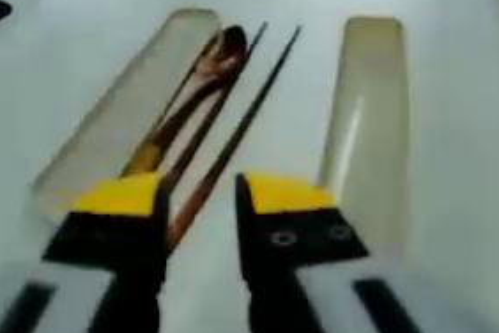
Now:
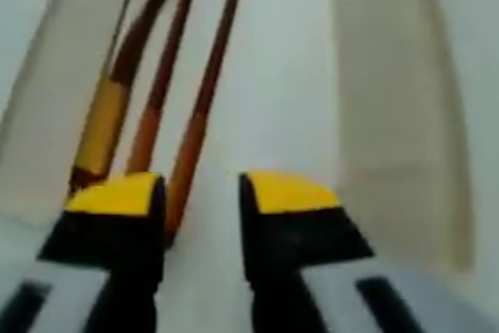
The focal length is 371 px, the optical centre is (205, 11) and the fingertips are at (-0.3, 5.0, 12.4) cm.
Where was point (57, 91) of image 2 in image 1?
[109, 142]
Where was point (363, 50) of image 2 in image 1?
[343, 159]
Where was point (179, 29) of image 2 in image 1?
[210, 121]
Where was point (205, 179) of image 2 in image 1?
[203, 222]
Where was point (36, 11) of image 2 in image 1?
[105, 82]
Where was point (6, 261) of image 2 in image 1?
[14, 261]
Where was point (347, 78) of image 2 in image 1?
[325, 177]
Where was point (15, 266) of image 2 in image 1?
[19, 267]
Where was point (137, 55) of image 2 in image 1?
[175, 131]
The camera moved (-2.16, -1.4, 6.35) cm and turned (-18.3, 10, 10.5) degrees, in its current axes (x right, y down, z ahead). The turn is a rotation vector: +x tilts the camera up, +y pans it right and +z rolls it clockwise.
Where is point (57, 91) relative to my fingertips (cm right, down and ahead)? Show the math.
Match in image 1: (109, 142)
Lens distortion: too large to triangulate
Depth by eye ≈ 19.0 cm
Right of the camera ≈ -8.2 cm
Down from the camera ≈ 4.4 cm
Offset = (right, down, depth) - fingertips = (-8.2, 4.4, 19.0) - (-0.3, 5.0, 12.4) = (-7.9, -0.6, 6.6) cm
Between the fingers? no
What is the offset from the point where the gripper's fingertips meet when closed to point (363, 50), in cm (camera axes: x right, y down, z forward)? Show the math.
Match in image 1: (343, 159)
Lens distortion: too large to triangulate
Depth by eye ≈ 17.1 cm
Right of the camera ≈ 7.8 cm
Down from the camera ≈ 1.9 cm
Offset = (right, down, depth) - fingertips = (7.8, 1.9, 17.1) - (-0.3, 5.0, 12.4) = (8.1, -3.1, 4.7) cm
Between the fingers? no
